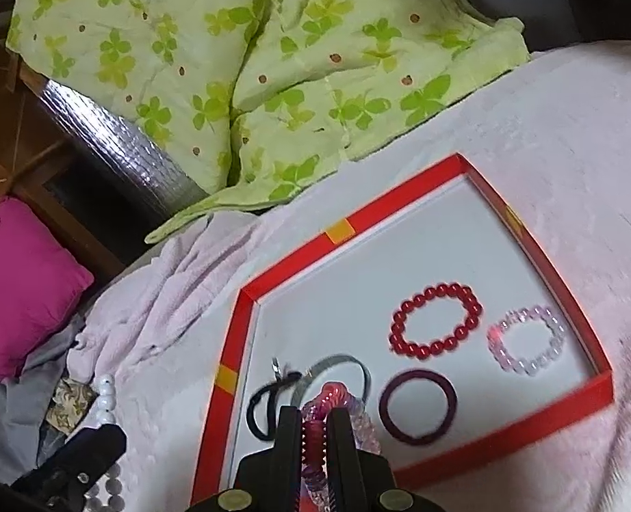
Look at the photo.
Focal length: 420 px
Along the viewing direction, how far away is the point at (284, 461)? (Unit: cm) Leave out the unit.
8.9
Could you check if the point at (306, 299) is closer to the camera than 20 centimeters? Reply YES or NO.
NO
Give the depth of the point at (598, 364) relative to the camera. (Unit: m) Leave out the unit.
0.164
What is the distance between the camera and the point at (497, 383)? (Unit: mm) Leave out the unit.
207
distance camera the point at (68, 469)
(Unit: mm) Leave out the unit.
147
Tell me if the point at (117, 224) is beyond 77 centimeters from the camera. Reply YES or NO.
YES
